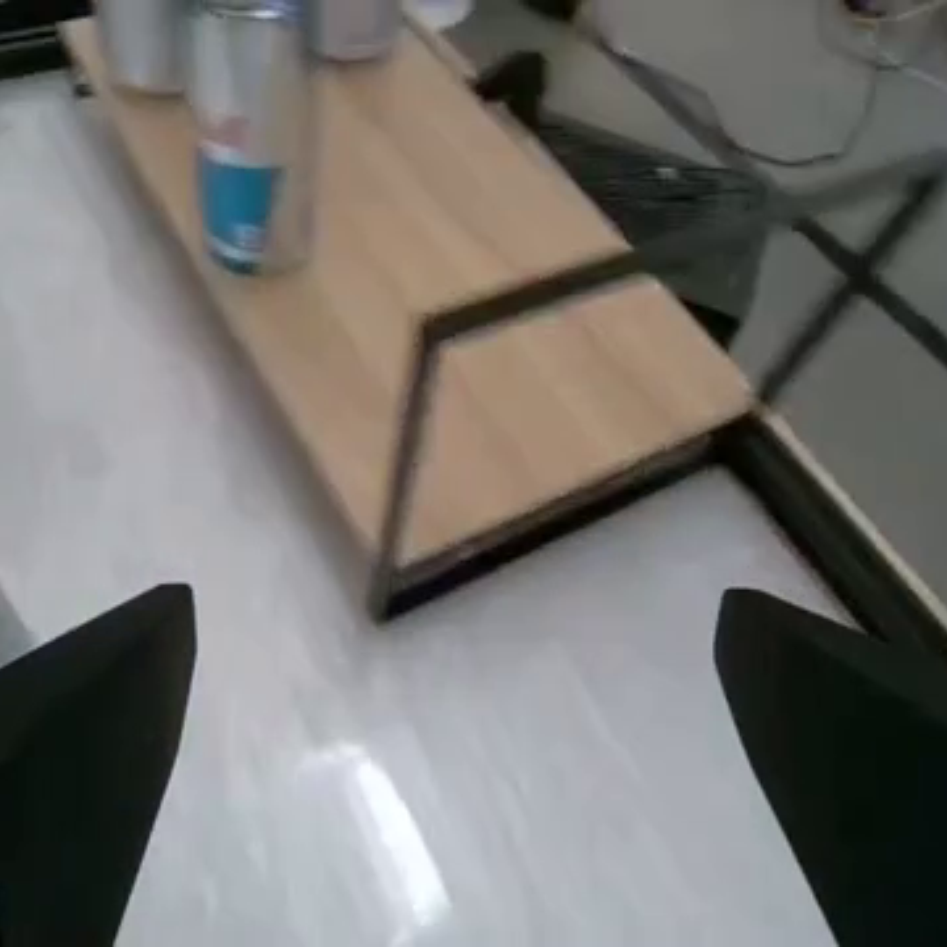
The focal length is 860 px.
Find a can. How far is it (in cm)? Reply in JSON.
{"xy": [251, 61], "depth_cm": 31.5}
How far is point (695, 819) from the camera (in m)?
0.337
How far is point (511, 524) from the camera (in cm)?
35.7
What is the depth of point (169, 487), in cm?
39.7
